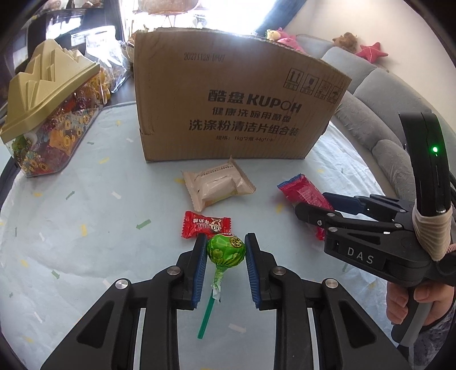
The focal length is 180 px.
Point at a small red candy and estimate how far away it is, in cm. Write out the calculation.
Location: (205, 224)
Endpoints: (182, 224), (231, 230)
Size in pixels = √((231 − 182)² + (230 − 224)²) = 49 px
Actual size ≈ 4.4 cm
Distance from the camera = focal length × actual size / size in pixels = 180 × 4.4 / 49 = 16.2 cm
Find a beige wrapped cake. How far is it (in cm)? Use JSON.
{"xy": [218, 185], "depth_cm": 16.3}
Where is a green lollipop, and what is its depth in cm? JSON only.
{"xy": [227, 250], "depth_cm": 10.3}
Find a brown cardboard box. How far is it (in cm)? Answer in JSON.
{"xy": [228, 97], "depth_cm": 14.5}
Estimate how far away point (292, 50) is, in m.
0.107
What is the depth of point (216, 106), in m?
0.151
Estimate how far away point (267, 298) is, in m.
0.062
